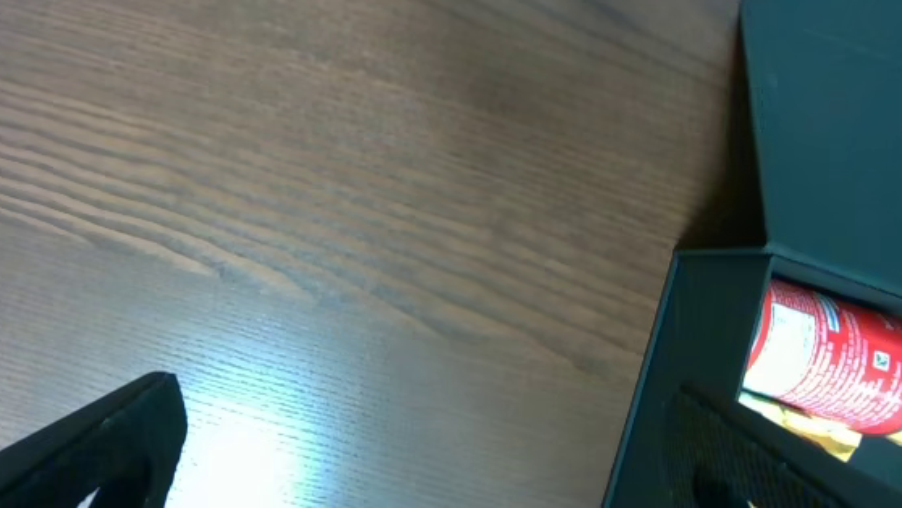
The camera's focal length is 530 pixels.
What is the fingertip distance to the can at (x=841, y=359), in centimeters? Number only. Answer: 26.7
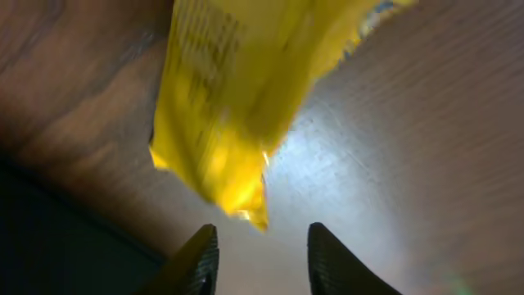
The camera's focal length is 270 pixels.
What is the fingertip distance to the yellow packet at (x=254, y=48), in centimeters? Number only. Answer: 6.6
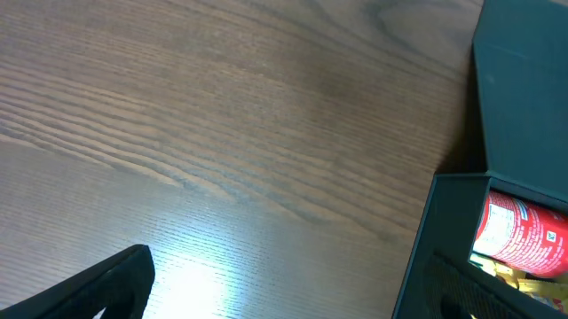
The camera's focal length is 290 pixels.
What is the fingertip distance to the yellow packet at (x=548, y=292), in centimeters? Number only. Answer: 33.6
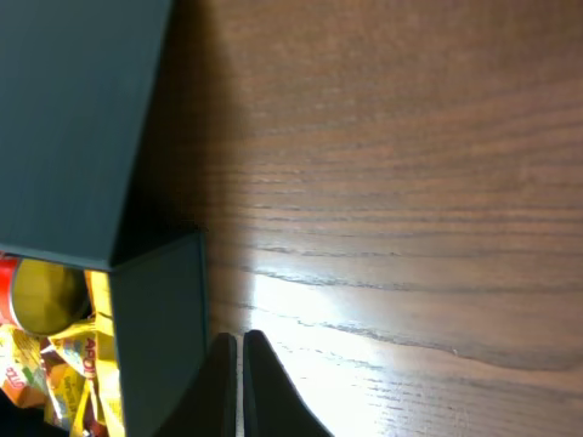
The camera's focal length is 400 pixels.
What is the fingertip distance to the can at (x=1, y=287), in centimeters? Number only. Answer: 19.9
